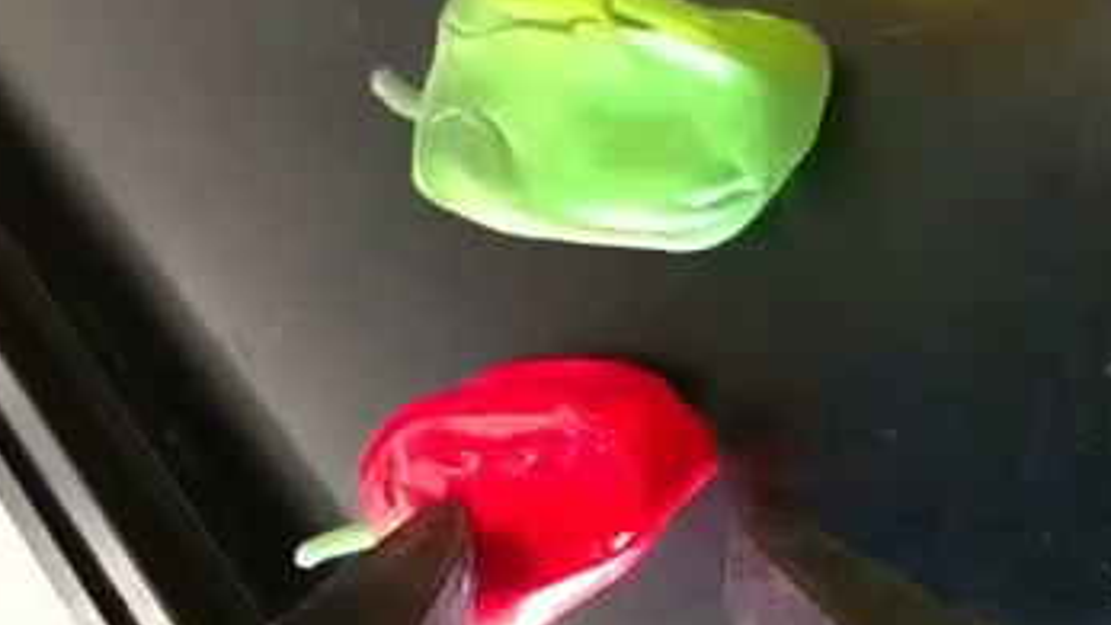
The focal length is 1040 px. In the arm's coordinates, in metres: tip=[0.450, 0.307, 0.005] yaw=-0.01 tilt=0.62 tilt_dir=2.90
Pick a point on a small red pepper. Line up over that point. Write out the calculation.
Small red pepper: at (542, 469)
Where the gripper would land: (615, 554)
Offset right in the picture ≈ -0.002 m
Offset up in the picture ≈ 0.012 m
Picture right, in the arm's axes = (cos(yaw), sin(yaw)) = (cos(-0.01), sin(-0.01)) = (1.000, -0.010)
Picture up, in the arm's axes = (-sin(yaw), cos(yaw)) = (0.010, 1.000)
Move = offset right × picture right + offset up × picture up = -0.002 × (1.000, -0.010) + 0.012 × (0.010, 1.000) = (-0.002, 0.012) m
New position = tip + move = (0.450, 0.307) + (-0.002, 0.012) = (0.448, 0.319) m
Length of the move = √((-0.002)² + 0.012²) = 0.012 m
Lined up already (within 0.02 m)? 0.012 < 0.02, so yes
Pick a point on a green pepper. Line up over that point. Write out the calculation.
Green pepper: at (616, 97)
Where the gripper would land: (615, 554)
Offset right in the picture ≈ 0.008 m
Offset up in the picture ≈ 0.046 m
Picture right, in the arm's axes = (cos(yaw), sin(yaw)) = (cos(-0.01), sin(-0.01)) = (1.000, -0.010)
Picture up, in the arm's axes = (-sin(yaw), cos(yaw)) = (0.010, 1.000)
Move = offset right × picture right + offset up × picture up = 0.008 × (1.000, -0.010) + 0.046 × (0.010, 1.000) = (0.008, 0.046) m
New position = tip + move = (0.450, 0.307) + (0.008, 0.046) = (0.458, 0.353) m
Length of the move = √(0.008² + 0.046²) = 0.047 m
Lined up already (within 0.02 m)? 0.047 ≥ 0.02, so no
